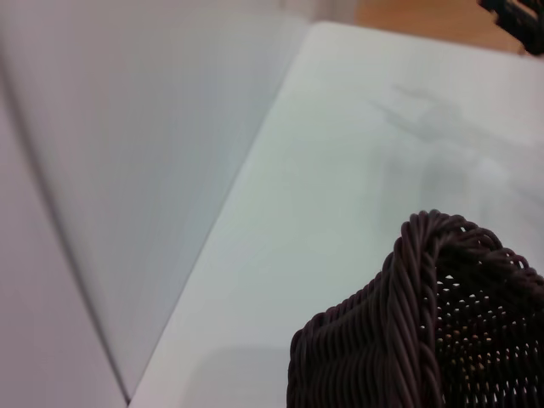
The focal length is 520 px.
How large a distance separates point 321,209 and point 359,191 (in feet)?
0.177

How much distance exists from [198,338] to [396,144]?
1.140ft

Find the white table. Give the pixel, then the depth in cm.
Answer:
[340, 170], 60.1 cm

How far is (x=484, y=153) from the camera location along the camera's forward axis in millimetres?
640

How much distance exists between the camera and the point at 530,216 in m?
0.576

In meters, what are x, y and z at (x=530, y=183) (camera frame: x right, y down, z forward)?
(0.309, -0.027, 0.611)

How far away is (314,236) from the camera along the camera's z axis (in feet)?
1.747

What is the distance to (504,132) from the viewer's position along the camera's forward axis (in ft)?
2.197

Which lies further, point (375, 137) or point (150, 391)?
point (375, 137)

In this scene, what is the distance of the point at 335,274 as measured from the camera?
0.505 metres

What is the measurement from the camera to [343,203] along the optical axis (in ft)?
1.860

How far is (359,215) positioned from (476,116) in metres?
0.252

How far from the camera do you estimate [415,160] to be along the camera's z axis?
0.623 m

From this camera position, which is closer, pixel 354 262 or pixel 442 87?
pixel 354 262

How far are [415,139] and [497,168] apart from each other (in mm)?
101

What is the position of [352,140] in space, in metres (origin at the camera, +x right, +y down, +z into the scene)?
(0.106, -0.081, 0.639)

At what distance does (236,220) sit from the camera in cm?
54.1
